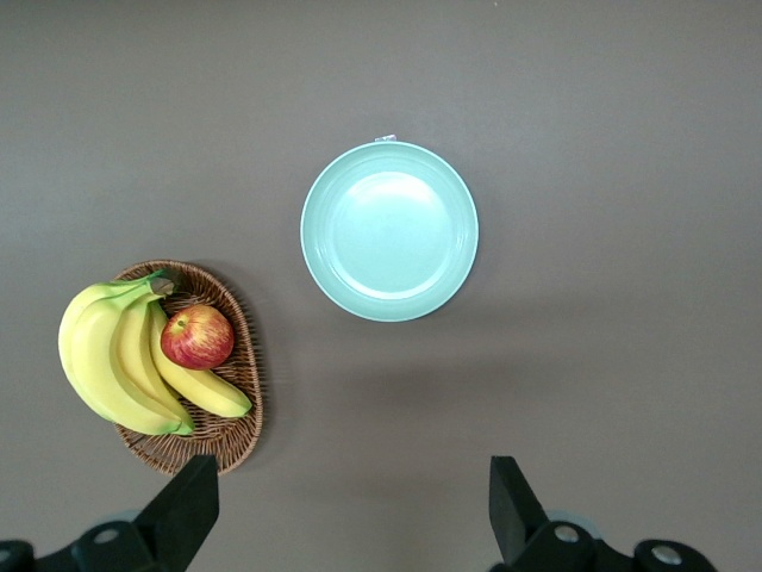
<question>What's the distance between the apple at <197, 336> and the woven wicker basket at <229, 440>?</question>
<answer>15.8 centimeters</answer>
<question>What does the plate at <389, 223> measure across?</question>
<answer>19.5 centimeters</answer>
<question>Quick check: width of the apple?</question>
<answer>7.6 centimeters</answer>
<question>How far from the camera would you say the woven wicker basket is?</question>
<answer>58.0 centimeters</answer>
